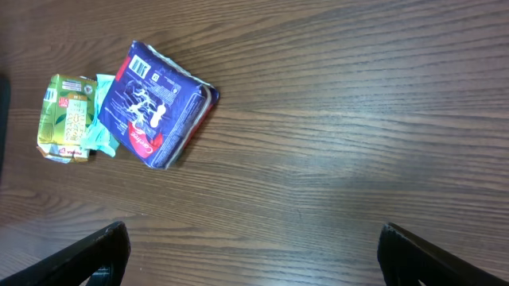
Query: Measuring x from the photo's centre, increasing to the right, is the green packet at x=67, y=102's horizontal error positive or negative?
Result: negative
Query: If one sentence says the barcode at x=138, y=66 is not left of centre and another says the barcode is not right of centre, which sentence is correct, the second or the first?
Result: the second
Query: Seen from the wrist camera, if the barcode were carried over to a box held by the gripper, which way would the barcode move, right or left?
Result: right
